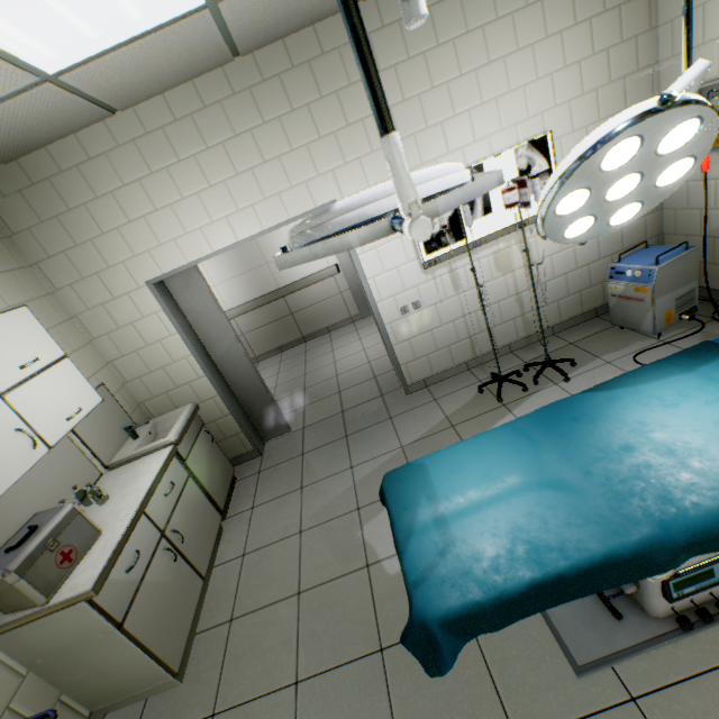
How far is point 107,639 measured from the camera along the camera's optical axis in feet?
6.35

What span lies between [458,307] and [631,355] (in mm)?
1571

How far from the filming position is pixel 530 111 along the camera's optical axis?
3105 mm

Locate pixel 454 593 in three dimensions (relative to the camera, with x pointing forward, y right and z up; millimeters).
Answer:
(1192, 315, -777)

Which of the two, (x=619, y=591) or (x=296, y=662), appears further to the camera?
(x=296, y=662)

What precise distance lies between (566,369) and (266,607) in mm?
3161

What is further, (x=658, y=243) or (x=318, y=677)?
(x=658, y=243)

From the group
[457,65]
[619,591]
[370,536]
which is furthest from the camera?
[457,65]

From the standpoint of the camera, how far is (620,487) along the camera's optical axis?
1294 millimetres

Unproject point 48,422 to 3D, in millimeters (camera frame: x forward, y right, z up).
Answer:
(2166, -1872, -382)

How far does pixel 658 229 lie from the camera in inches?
144

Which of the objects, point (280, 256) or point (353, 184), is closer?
point (280, 256)

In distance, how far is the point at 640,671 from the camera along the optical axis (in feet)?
4.96

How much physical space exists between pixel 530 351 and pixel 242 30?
144 inches

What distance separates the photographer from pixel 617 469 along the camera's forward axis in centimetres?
136

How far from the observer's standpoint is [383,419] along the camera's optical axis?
12.4ft

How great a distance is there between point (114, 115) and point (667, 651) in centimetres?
461

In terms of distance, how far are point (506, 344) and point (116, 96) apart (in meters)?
3.96

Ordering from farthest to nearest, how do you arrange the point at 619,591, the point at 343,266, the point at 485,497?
the point at 343,266 → the point at 619,591 → the point at 485,497

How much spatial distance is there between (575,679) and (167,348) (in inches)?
146

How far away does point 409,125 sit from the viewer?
3.03 metres

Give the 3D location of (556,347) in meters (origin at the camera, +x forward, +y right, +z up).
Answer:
(3.72, 2.04, 0.12)

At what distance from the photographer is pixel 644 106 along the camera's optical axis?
117 centimetres
